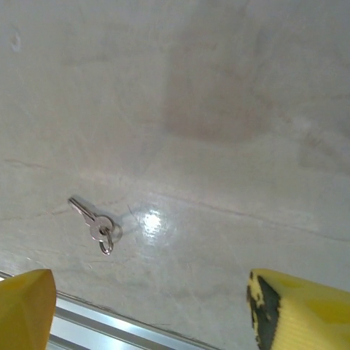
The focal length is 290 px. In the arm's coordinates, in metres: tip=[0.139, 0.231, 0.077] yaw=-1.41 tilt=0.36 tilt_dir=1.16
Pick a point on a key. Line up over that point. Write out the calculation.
Key: pixel (93, 220)
Going straight down, the gripper lands at: (187, 209)
Gap right in the image ≈ -0.058 m
Gap up in the image ≈ -0.014 m
Image right, in the arm's axes = (cos(yaw), sin(yaw)) = (cos(-1.41), sin(-1.41)) = (0.160, -0.987)
Image up, in the arm's axes = (-sin(yaw), cos(yaw)) = (0.987, 0.160)
Move = gap right × image right + gap up × image up = -0.058 × (0.160, -0.987) + (-0.014) × (0.987, 0.160) = (-0.023, 0.055) m
New position = tip + move = (0.139, 0.231) + (-0.023, 0.055) = (0.116, 0.286) m
Length of the move = √((-0.023)² + 0.055²) = 0.060 m
Lined up already (within 0.02 m)? 0.060 ≥ 0.02, so no
